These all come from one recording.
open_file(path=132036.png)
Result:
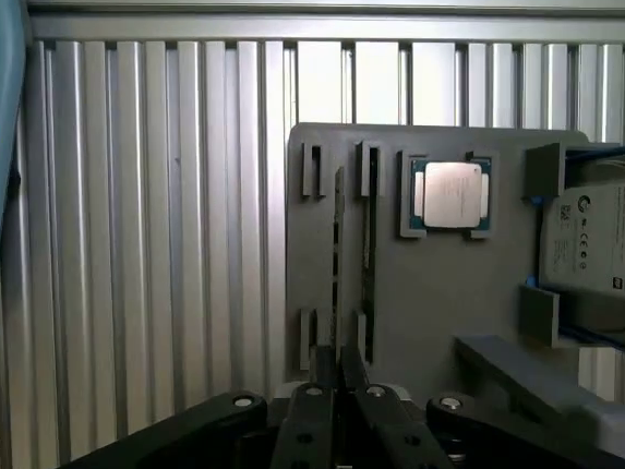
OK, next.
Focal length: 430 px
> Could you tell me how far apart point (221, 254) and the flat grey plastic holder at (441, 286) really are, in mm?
151 mm.
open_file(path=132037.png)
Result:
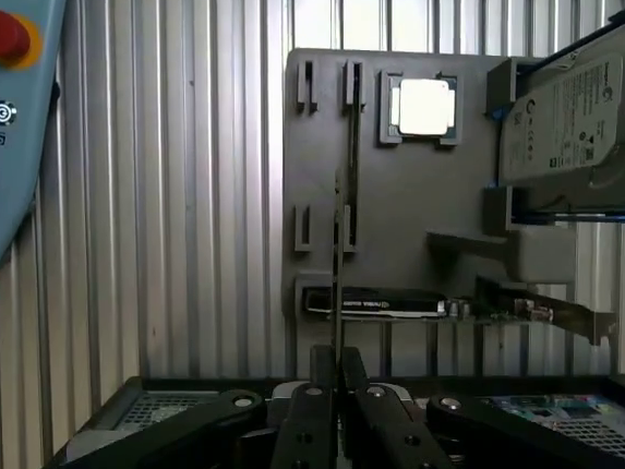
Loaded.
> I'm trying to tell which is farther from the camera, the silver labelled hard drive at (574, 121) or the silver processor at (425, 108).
The silver processor.
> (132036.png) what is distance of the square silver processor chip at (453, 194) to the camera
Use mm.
280 mm.
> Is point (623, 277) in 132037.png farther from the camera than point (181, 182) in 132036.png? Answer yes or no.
Yes.
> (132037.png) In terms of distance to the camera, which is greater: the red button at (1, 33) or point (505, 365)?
Point (505, 365).
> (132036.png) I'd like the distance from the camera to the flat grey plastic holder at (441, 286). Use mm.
296 mm.
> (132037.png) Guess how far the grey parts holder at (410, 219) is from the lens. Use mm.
348 mm.
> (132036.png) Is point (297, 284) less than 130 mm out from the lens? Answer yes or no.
No.
